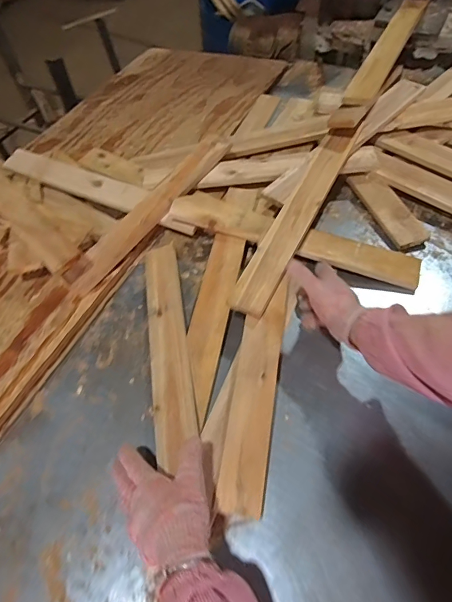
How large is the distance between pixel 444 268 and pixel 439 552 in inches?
17.37

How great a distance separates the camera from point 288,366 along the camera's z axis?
2.092 ft

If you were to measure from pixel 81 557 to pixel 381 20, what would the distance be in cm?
127.4

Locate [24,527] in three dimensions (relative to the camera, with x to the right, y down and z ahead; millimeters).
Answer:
(-263, 296, 522)

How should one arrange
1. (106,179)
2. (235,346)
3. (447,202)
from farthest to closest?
(106,179) > (447,202) > (235,346)

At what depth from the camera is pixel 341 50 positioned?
1135 mm

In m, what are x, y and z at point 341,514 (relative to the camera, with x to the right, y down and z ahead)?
(0.146, 0.271, 0.524)

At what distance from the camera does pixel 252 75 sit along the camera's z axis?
1.133 metres

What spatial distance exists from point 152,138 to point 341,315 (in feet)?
2.286

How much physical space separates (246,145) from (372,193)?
297 millimetres

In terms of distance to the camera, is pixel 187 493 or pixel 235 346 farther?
pixel 235 346

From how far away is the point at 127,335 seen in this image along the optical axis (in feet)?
2.239

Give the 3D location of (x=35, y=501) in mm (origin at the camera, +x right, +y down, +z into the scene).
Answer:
(-259, 272, 542)

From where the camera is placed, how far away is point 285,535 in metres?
0.511

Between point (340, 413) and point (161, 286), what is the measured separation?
0.358 meters

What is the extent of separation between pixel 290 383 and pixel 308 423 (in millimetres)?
63

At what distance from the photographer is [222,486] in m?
0.517

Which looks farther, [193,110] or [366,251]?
[193,110]

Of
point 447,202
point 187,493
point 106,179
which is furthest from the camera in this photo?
point 106,179

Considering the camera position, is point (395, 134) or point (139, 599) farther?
point (395, 134)

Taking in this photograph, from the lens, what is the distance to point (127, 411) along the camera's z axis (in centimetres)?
60.9

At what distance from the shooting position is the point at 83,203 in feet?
2.733

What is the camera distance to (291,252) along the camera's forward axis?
2.183 feet
